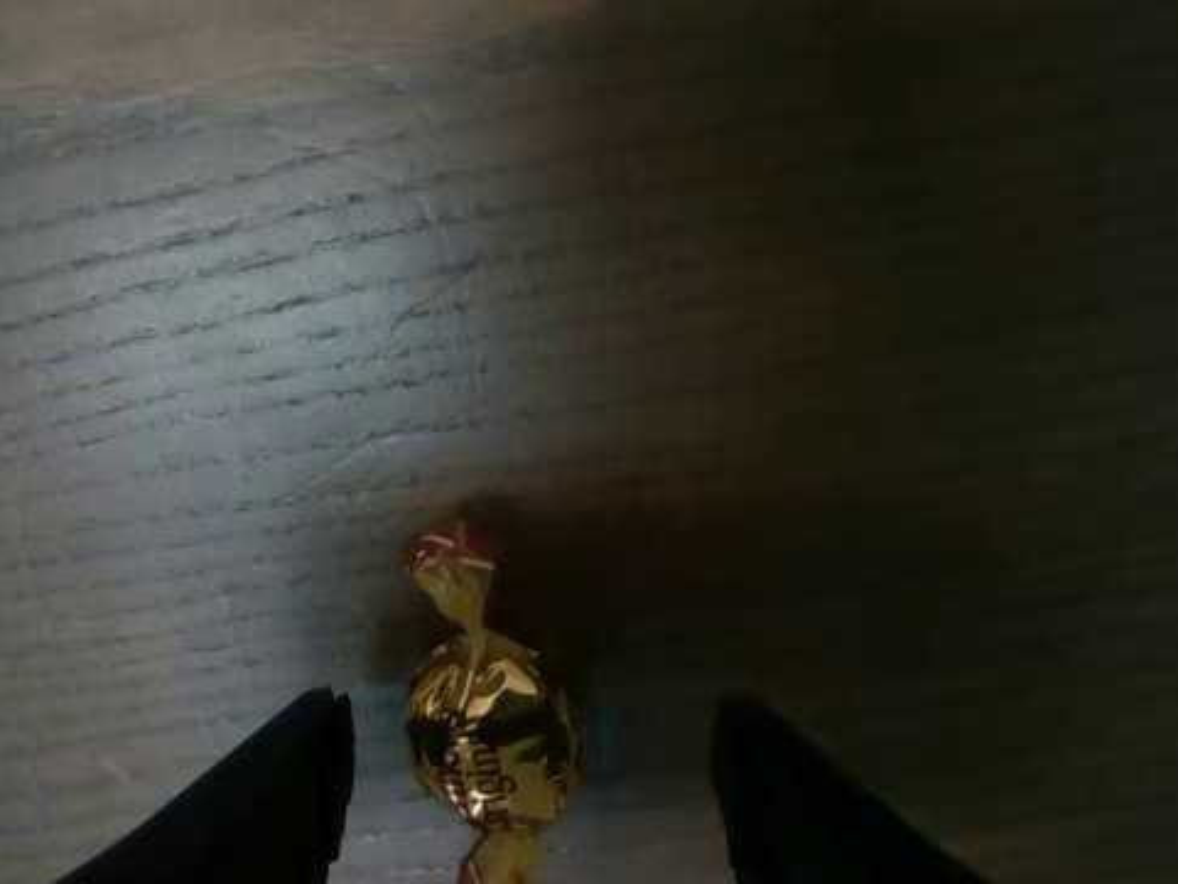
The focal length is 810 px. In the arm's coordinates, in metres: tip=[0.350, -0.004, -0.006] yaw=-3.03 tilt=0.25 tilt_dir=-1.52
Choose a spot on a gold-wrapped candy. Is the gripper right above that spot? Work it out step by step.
Gold-wrapped candy: pixel (489, 728)
Spot straight below the gripper: (545, 696)
Gap right in the picture ≈ -0.006 m
Gap up in the picture ≈ -0.001 m
Picture right, in the arm's axes = (cos(yaw), sin(yaw)) = (cos(-3.03), sin(-3.03)) = (-0.994, -0.111)
Picture up, in the arm's axes = (-sin(yaw), cos(yaw)) = (0.111, -0.994)
Move = gap right × picture right + gap up × picture up = -0.006 × (-0.994, -0.111) + (-0.001) × (0.111, -0.994) = (0.006, 0.002) m
Goal = tip + move = (0.350, -0.004) + (0.006, 0.002) = (0.356, -0.002) m
Distance to move = √(0.006² + 0.002²) = 0.006 m
Lined up (within 0.02 m)? 0.006 < 0.02, so yes
